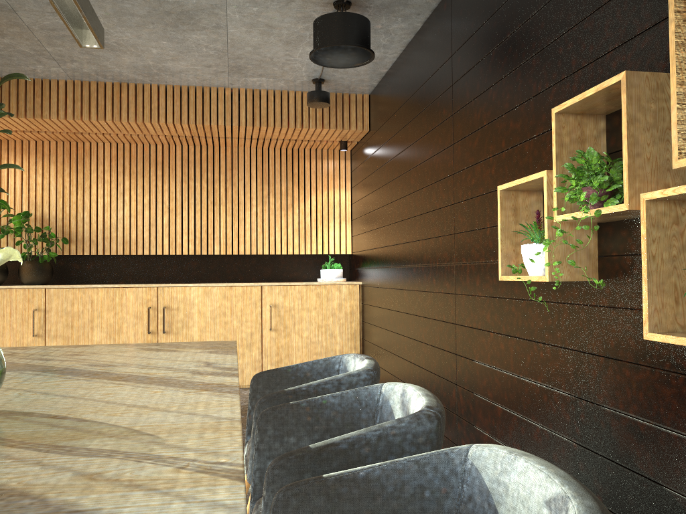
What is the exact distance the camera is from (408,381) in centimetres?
551

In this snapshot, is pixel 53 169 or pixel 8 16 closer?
pixel 8 16

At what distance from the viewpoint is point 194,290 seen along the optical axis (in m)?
7.11

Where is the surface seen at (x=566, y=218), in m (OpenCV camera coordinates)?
(0.92, -0.16, 2.45)

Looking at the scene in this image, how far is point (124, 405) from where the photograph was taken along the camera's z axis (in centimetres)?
203

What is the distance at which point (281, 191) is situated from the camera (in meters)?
7.95

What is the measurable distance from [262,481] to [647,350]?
1.60 meters

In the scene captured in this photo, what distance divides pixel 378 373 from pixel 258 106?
15.4 feet

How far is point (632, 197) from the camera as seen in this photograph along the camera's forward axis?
2073 millimetres

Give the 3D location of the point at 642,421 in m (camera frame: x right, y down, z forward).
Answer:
(1.19, 0.66, 2.36)

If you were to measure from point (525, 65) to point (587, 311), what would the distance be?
143 centimetres

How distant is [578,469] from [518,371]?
687 mm

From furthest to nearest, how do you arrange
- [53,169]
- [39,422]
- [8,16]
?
[53,169]
[8,16]
[39,422]

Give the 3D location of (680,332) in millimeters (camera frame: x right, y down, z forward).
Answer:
(1110, 250, 1955)

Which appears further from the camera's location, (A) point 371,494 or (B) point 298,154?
(B) point 298,154

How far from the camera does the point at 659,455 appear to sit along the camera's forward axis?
2.27 metres

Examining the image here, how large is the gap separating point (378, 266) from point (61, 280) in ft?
13.5

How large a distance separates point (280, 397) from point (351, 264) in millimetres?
5516

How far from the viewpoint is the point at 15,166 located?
4955mm

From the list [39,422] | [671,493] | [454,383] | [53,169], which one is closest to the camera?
[39,422]

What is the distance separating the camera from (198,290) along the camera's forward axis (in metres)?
7.11

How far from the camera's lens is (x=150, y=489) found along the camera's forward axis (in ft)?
4.02
